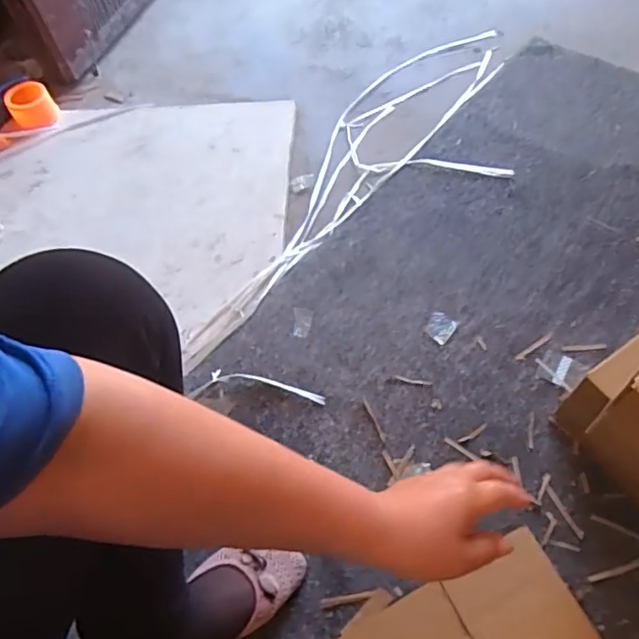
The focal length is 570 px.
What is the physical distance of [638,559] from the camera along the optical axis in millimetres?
626

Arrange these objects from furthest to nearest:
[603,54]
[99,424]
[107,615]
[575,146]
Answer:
[603,54] → [575,146] → [107,615] → [99,424]

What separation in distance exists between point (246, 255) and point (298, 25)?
24.15 inches

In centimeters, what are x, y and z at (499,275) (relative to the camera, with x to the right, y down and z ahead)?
(27.7, -6.7, 85.0)

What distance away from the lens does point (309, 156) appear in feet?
3.335

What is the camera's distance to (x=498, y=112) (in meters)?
1.025

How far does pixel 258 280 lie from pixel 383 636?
512mm

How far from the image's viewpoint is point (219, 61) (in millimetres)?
1145

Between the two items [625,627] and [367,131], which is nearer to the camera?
[625,627]

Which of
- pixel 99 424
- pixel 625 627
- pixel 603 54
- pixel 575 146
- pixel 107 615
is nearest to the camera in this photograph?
pixel 99 424

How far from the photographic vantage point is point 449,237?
904 millimetres

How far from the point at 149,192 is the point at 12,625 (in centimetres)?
71.5

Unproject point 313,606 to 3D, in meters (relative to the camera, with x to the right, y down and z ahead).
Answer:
(-0.006, 0.326, 0.641)

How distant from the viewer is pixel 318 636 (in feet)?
2.045

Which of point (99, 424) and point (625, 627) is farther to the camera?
point (625, 627)

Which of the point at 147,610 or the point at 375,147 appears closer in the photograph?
the point at 147,610

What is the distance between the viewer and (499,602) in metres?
0.601

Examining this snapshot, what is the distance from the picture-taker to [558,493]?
0.678 meters

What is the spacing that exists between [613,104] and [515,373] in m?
0.601

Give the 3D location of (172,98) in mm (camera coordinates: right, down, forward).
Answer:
(-285, -433, 1156)

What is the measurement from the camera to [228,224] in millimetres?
952

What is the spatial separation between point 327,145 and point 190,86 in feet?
1.083

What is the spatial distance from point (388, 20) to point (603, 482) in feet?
3.366
